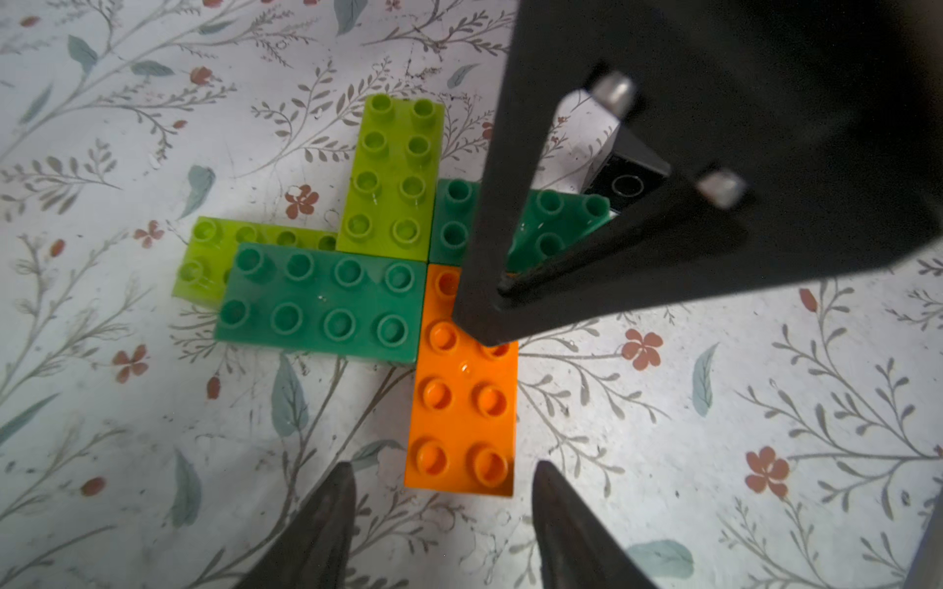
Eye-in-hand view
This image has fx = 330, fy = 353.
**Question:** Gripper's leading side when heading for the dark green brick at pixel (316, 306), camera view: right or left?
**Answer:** left

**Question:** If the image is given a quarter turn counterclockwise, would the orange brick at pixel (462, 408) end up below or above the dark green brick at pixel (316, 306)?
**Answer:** above

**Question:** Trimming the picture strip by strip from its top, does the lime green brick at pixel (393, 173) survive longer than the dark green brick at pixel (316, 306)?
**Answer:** no

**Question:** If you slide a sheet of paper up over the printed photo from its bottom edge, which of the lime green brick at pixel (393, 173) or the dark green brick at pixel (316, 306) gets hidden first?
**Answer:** the dark green brick

